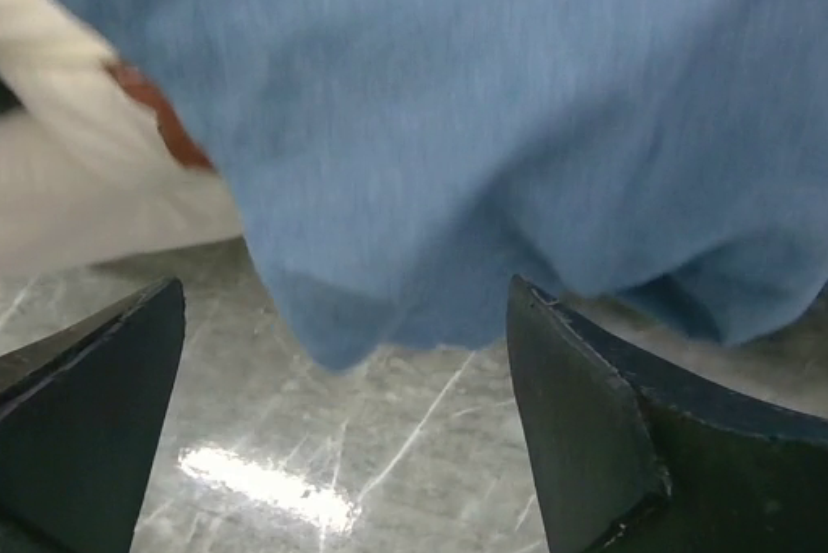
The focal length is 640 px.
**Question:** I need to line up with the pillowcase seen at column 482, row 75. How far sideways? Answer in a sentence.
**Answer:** The horizontal offset in the image from the tool tip to the pillowcase seen at column 482, row 75 is 3.4 cm right.

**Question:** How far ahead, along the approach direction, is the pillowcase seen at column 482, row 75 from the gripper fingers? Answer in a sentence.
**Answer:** For the fingertips to be even with the pillowcase seen at column 482, row 75, the arm must advance 4.6 cm.

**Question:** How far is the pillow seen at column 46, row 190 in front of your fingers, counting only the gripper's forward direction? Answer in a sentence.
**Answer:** Measured along the approach axis, the fingertips are short of the pillow seen at column 46, row 190 by 6.3 cm.

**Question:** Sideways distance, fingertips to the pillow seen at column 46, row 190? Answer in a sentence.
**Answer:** The side-to-side move that centers the gripper on the pillow seen at column 46, row 190 is 10.4 cm left.

